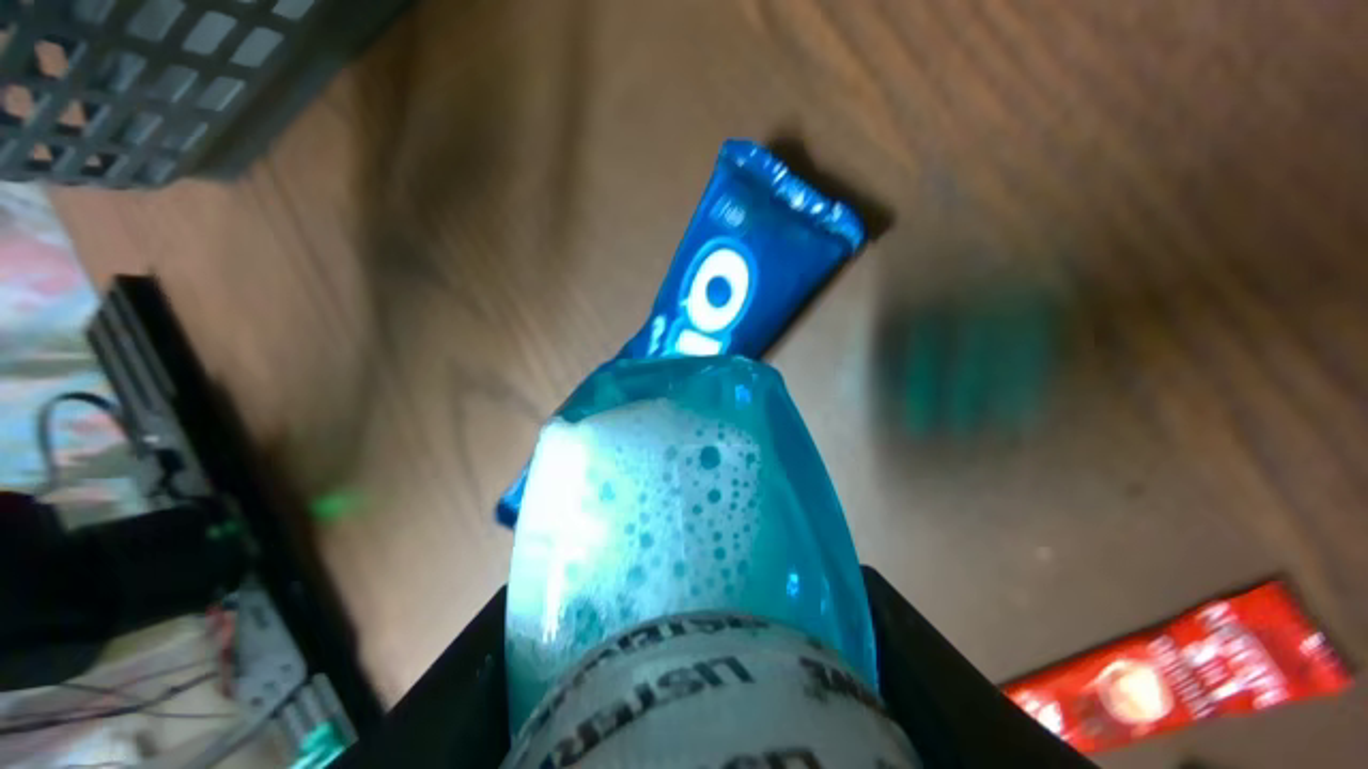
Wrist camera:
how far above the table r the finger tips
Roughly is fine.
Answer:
181 mm
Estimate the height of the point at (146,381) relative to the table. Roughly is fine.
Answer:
22 mm
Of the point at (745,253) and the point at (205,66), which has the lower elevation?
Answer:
the point at (745,253)
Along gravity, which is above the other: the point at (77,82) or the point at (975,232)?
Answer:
the point at (77,82)
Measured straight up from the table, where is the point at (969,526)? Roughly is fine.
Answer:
0 mm
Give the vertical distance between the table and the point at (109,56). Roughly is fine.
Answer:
106 mm
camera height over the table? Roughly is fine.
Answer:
264 mm
